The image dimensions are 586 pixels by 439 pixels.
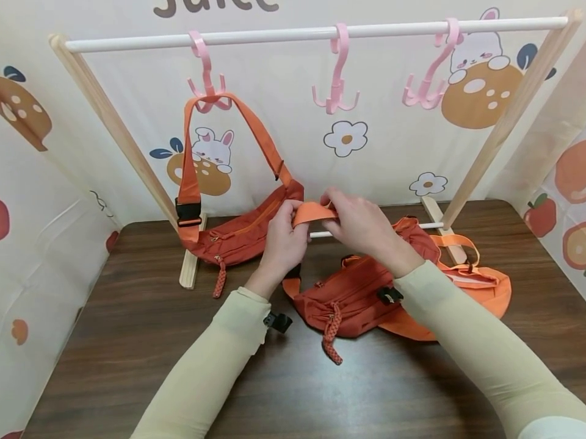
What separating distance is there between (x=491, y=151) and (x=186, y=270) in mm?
641

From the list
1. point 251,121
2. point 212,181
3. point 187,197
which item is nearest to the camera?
point 251,121

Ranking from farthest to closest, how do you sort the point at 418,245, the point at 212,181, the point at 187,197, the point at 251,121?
the point at 212,181 > the point at 418,245 > the point at 187,197 > the point at 251,121

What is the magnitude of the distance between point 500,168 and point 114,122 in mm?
765

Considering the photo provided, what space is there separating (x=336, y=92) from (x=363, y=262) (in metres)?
0.343

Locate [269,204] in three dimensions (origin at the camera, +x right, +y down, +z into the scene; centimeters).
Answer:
(-5.0, -3.5, 61.6)

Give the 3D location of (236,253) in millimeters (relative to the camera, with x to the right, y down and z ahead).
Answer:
(-121, 81, 616)

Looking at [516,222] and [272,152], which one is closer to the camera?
[272,152]

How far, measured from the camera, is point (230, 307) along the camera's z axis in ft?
1.331

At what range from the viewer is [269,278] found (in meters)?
0.425

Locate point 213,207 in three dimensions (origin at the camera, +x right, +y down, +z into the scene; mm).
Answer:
(-197, -32, 716)

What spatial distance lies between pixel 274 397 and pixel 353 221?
1.102ft

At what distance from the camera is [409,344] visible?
0.511m

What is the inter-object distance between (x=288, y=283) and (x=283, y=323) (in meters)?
0.111

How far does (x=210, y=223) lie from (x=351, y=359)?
1.636 ft

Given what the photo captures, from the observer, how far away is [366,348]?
0.504 metres

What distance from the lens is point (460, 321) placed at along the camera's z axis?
0.357 metres

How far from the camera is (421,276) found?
0.381m

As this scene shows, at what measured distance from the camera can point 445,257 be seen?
24.41 inches

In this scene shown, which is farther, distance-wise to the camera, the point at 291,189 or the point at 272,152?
the point at 291,189

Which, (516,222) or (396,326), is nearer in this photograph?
(396,326)

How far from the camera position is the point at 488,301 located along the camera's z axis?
535 millimetres

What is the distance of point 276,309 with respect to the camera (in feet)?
1.809
